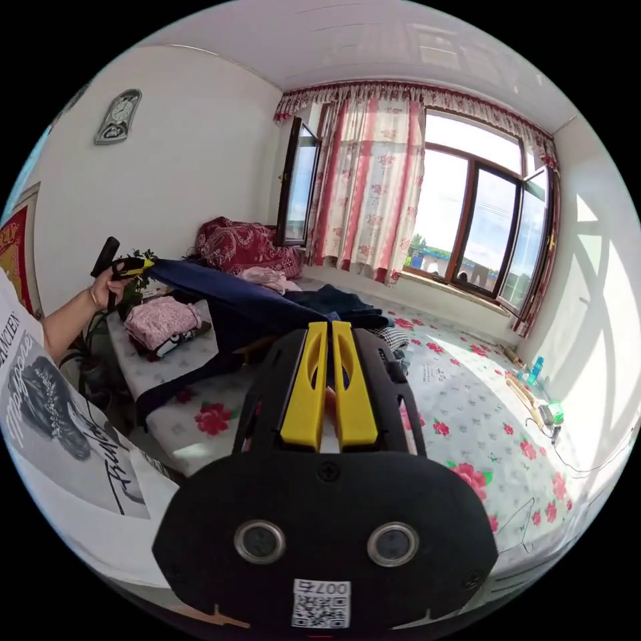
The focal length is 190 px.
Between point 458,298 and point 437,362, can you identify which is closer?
point 437,362

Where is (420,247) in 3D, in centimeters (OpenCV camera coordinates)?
(103.4, -81.4, 169.4)

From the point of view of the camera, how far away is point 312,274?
2.050 metres

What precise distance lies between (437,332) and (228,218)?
89.74 inches

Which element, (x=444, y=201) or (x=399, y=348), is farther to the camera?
(x=444, y=201)

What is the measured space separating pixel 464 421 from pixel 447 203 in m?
1.911

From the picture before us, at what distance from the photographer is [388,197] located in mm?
1428

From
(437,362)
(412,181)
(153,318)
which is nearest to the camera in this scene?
(153,318)

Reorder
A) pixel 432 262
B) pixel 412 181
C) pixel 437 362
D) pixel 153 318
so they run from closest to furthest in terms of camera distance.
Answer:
pixel 153 318 → pixel 437 362 → pixel 412 181 → pixel 432 262

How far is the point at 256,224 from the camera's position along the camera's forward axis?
5.734 ft

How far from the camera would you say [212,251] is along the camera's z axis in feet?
4.348

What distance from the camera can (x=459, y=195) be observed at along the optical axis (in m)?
1.293

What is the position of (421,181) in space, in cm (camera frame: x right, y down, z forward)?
(91.9, -131.9, 127.3)

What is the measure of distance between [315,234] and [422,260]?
116.9 centimetres

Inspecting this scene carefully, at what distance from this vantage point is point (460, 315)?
1536mm

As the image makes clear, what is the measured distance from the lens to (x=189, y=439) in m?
0.417

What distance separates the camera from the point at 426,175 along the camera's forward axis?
4.330ft

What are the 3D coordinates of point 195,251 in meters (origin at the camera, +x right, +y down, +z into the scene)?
(-1.158, -0.681, 1.415)

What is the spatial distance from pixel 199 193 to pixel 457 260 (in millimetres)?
2571

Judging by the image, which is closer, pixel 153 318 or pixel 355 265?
pixel 153 318

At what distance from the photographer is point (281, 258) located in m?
1.869

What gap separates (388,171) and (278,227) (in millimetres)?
1205

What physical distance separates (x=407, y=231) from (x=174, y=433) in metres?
2.057
